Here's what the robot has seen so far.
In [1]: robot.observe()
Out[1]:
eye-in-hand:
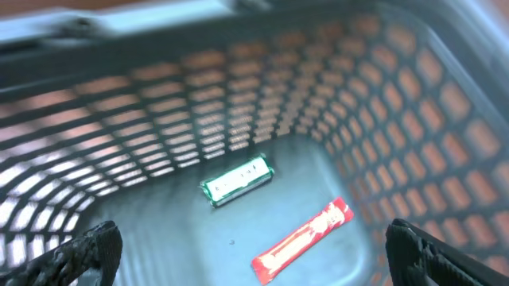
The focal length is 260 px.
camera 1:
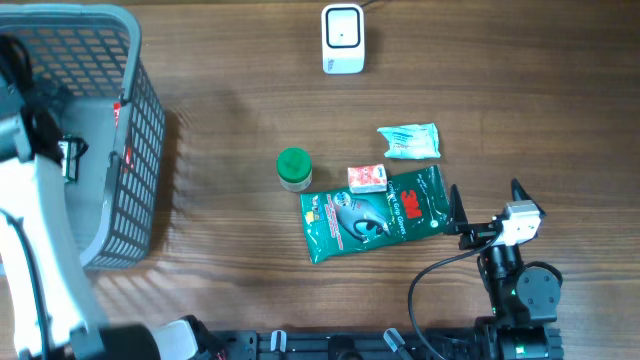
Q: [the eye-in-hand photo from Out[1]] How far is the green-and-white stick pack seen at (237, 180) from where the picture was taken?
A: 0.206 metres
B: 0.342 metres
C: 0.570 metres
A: B
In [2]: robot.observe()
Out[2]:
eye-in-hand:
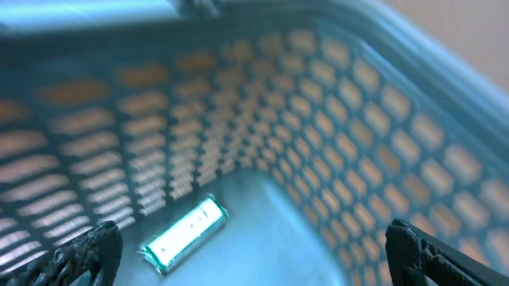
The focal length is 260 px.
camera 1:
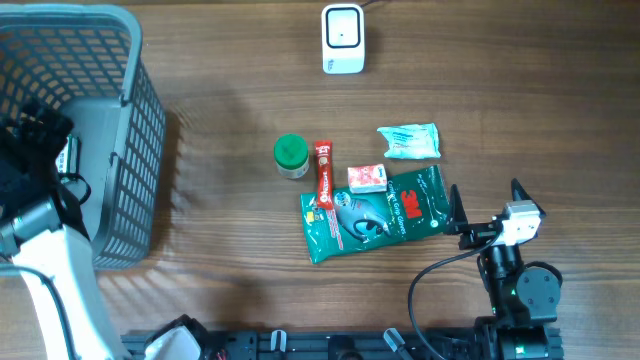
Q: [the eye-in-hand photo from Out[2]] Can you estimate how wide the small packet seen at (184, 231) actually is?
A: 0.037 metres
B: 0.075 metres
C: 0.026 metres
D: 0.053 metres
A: A
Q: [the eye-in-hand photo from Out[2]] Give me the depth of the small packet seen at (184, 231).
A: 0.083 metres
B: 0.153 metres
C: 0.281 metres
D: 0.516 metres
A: C
